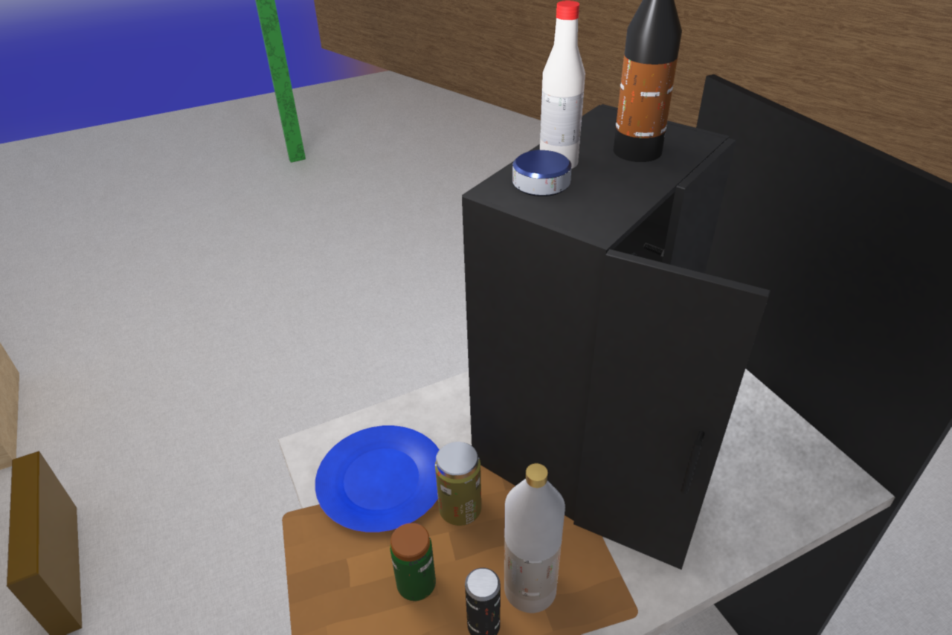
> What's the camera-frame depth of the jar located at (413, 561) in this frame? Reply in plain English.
1.06 m.
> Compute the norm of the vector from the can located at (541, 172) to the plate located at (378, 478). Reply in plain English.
The distance is about 0.69 m.
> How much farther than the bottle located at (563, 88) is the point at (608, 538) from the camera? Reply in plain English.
0.26 m, approximately.
